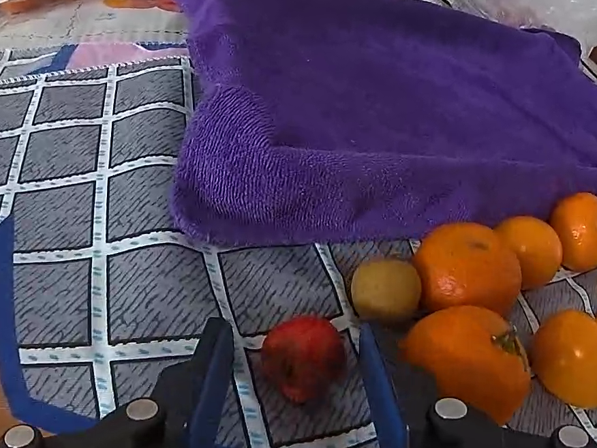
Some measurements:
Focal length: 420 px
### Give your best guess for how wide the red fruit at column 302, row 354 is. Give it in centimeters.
About 2.4 cm.

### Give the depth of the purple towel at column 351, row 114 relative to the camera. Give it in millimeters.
About 217 mm.

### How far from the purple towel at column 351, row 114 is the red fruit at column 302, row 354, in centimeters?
About 14.4 cm.

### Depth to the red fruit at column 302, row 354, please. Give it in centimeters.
About 11.2 cm.

